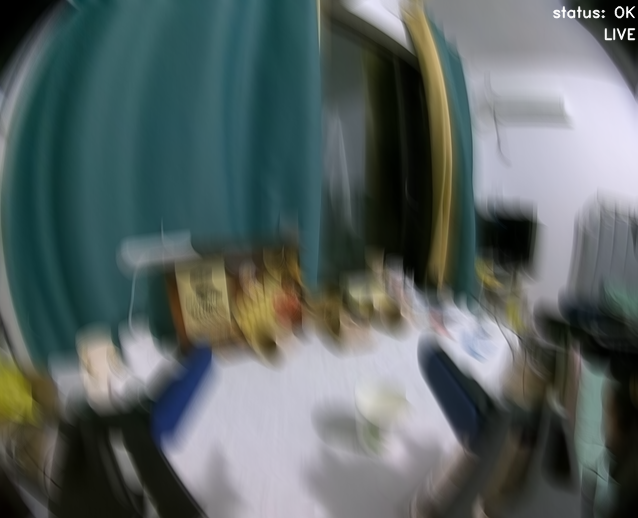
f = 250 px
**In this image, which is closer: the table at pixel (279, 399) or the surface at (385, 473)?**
the surface at (385, 473)

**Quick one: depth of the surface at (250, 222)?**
67.7 cm

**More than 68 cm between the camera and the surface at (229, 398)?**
no

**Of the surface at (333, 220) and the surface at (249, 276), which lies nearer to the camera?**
the surface at (249, 276)

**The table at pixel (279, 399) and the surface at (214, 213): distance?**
46.5 cm

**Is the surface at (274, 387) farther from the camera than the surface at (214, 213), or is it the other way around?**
the surface at (214, 213)

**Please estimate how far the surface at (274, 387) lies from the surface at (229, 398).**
9.3 cm

